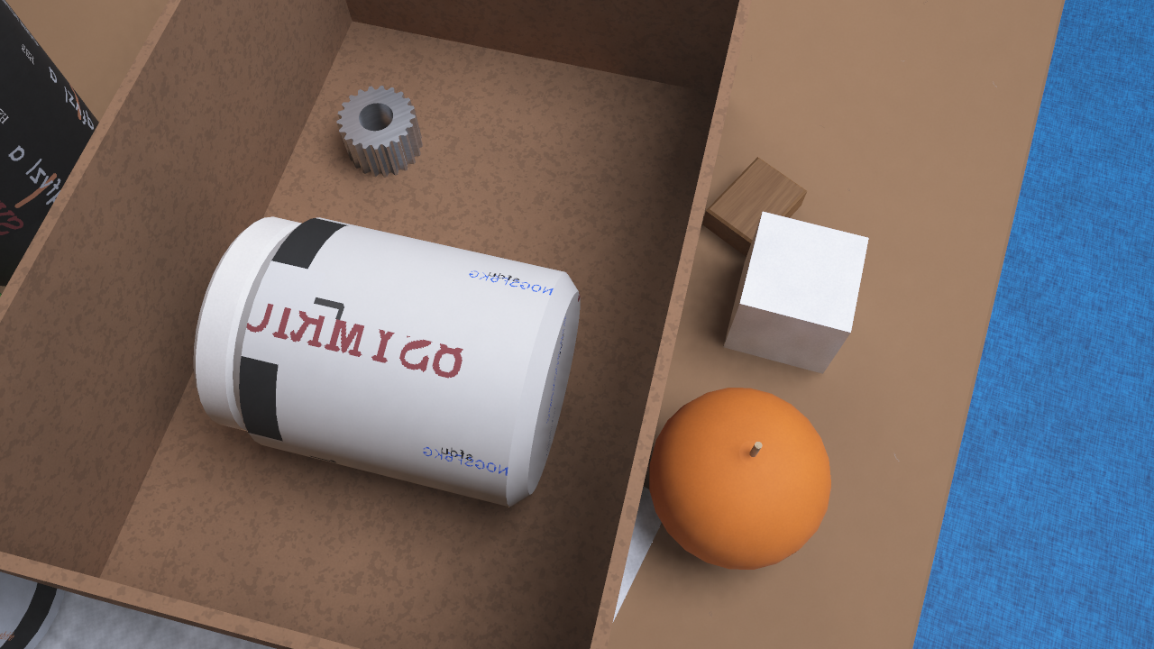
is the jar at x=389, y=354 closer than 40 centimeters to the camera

Yes.

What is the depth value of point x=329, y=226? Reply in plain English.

The z-distance from the camera to point x=329, y=226 is 33.3 centimeters.

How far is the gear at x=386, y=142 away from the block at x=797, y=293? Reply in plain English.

As the crow flies, the gear at x=386, y=142 to the block at x=797, y=293 is 19.3 centimeters.

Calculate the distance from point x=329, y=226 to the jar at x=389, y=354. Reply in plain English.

The jar at x=389, y=354 lies at a distance from point x=329, y=226 of about 6.2 centimeters.

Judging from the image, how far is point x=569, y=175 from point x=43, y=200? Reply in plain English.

The straight-line distance between point x=569, y=175 and point x=43, y=200 is 22.4 centimeters.

